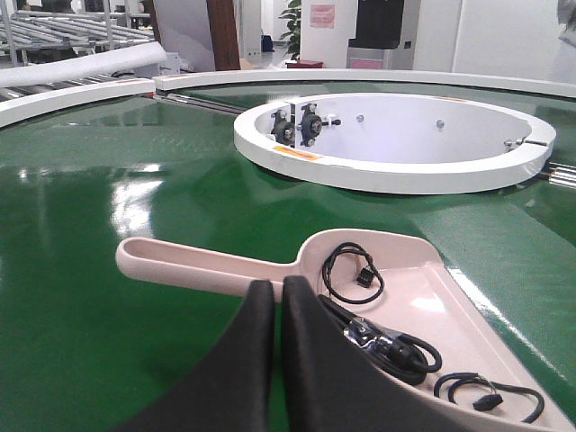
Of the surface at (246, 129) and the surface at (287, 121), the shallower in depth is the surface at (246, 129).
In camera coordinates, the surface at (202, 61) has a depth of 201.6cm.
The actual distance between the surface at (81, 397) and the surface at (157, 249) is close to 10.8cm.
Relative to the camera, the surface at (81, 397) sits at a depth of 29.9cm.
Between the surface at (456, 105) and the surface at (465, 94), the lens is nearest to the surface at (456, 105).
